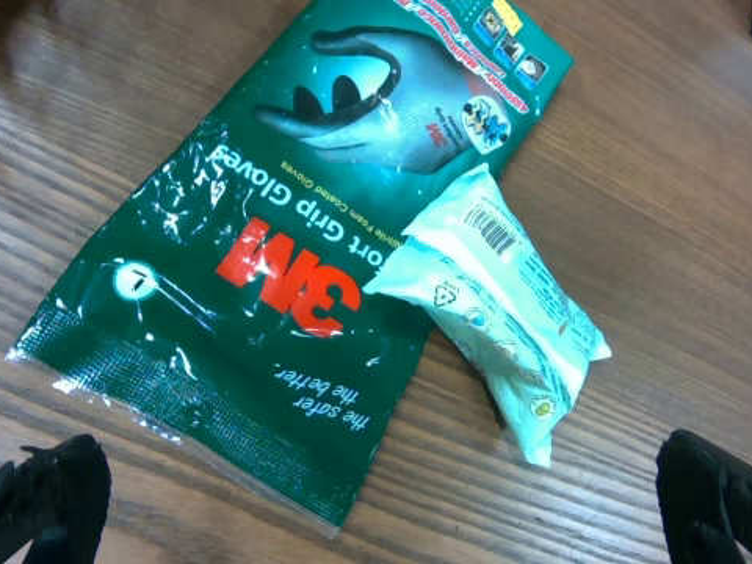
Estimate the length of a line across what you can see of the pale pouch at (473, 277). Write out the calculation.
Physical span ≈ 11.0 cm
Edge pixels: (415, 216), (581, 390)
Span in the image = √((581 - 415)² + (390 - 216)²) = 240 px
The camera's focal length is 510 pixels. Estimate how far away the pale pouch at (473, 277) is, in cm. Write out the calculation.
Distance = focal length · physical span / span in the image = 510 · 11.0 / 240 = 23.4 cm
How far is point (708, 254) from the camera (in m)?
0.343
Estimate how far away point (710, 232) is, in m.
0.349
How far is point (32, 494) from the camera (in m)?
0.073
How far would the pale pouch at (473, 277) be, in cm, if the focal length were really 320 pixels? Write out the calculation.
Distance = focal length · physical span / span in the image = 320 · 11.0 / 240 = 14.7 cm
